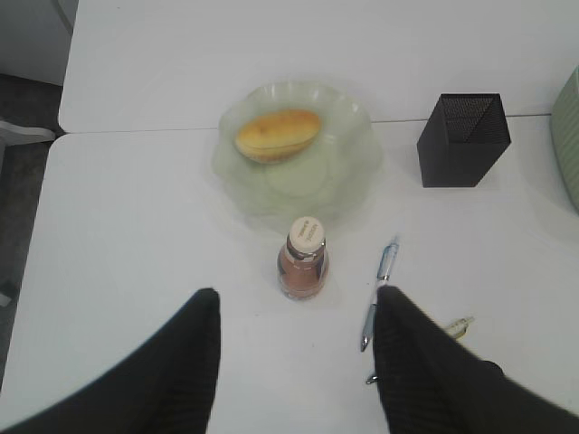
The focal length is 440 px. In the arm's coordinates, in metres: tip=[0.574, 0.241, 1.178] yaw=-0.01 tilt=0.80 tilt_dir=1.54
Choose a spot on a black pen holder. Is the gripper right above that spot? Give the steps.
Black pen holder: pixel (459, 146)
Where the gripper would land: (282, 389)
Gap right in the image ~ 0.195 m
Gap up in the image ~ 0.255 m
Image right, in the arm's axes = (cos(yaw), sin(yaw)) = (cos(-0.01), sin(-0.01)) = (1.000, -0.010)
Image up, in the arm's axes = (-sin(yaw), cos(yaw)) = (0.010, 1.000)
Move = gap right * image right + gap up * image up = 0.195 * (1.000, -0.010) + 0.255 * (0.010, 1.000) = (0.198, 0.253) m
New position = tip + move = (0.574, 0.241) + (0.198, 0.253) = (0.772, 0.494) m
Length of the move = sqrt(0.198**2 + 0.253**2) = 0.321 m
Lined up (within 0.02 m)? 0.321 >= 0.02, so no
